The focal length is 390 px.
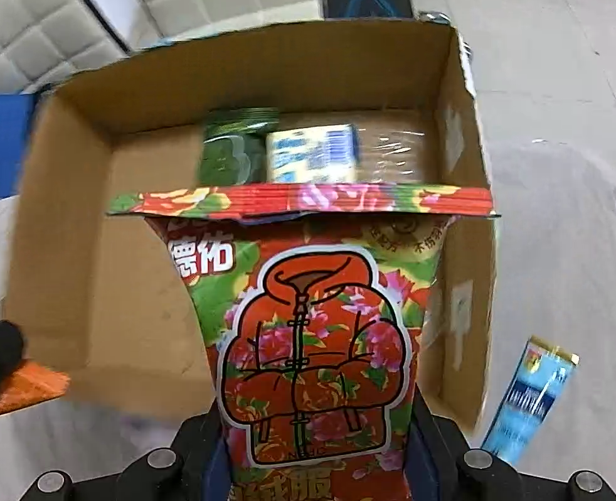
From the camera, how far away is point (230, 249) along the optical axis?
3.33 inches

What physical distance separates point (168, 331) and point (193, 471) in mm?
255

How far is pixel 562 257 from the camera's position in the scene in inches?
10.41

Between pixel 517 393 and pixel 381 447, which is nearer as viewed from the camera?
pixel 381 447

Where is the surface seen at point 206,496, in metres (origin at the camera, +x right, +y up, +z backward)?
(-0.022, -0.052, -0.068)

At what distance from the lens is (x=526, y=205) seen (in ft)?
0.916

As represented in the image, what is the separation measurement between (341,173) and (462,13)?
1.225 m

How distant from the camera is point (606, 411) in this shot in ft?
0.718

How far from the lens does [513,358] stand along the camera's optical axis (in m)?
0.258

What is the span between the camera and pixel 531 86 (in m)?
0.977

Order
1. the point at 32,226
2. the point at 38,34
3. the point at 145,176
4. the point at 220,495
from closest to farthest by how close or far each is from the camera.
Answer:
the point at 220,495 → the point at 32,226 → the point at 145,176 → the point at 38,34

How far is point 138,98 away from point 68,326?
0.669 ft

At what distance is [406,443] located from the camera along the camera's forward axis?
0.296 feet

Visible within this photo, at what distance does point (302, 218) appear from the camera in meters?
0.084

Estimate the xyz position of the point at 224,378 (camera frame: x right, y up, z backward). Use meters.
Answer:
(-0.020, -0.030, -0.088)

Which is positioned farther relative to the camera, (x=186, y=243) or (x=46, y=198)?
(x=46, y=198)

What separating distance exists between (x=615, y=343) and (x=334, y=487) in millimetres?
280

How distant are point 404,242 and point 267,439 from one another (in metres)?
0.059

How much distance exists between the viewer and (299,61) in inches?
10.12

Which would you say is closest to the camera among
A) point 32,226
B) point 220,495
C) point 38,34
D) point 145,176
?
point 220,495

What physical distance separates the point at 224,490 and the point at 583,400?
0.286 m

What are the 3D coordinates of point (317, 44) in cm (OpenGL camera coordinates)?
(0.5, 14.2, -23.9)

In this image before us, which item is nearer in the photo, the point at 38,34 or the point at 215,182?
the point at 215,182
